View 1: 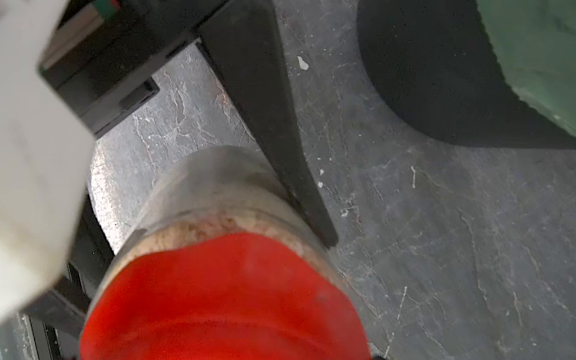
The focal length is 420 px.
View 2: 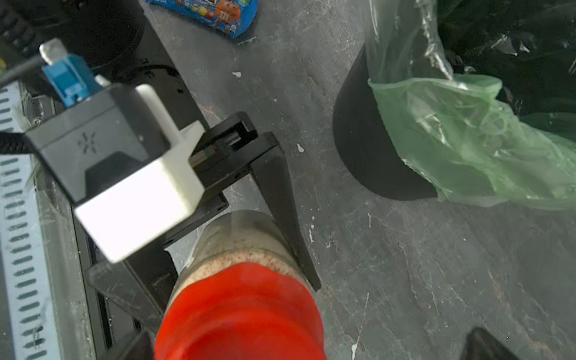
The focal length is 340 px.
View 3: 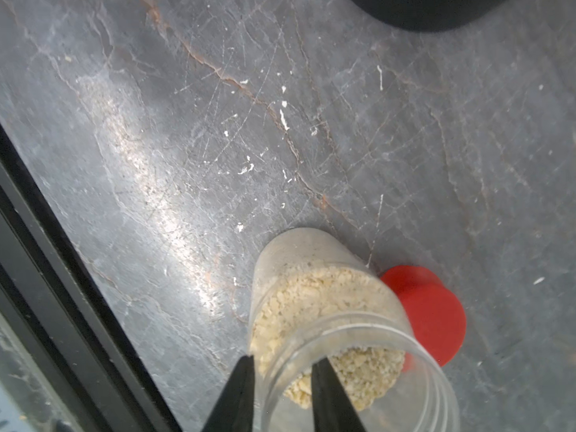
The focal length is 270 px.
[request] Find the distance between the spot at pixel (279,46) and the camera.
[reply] Roughly 18.0 cm
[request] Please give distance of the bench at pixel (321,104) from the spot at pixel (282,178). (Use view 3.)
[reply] Roughly 5.6 cm
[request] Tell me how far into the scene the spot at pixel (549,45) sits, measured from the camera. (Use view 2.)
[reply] Roughly 27.5 cm
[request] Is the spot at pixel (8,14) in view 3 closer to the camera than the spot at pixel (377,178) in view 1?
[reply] Yep
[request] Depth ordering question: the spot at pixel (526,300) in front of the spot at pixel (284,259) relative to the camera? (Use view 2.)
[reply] Nope
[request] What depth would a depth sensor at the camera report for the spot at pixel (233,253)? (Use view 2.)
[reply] Roughly 16.2 cm
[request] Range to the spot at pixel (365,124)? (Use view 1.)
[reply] Roughly 33.5 cm
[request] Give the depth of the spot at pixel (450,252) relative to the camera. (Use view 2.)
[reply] Roughly 41.2 cm
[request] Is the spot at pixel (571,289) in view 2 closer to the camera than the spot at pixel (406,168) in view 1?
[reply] Nope
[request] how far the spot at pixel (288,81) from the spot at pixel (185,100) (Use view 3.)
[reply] Roughly 7.2 cm
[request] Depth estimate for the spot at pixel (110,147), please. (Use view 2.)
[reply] Roughly 10.6 cm
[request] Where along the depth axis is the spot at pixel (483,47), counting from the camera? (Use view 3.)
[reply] Roughly 19.2 cm
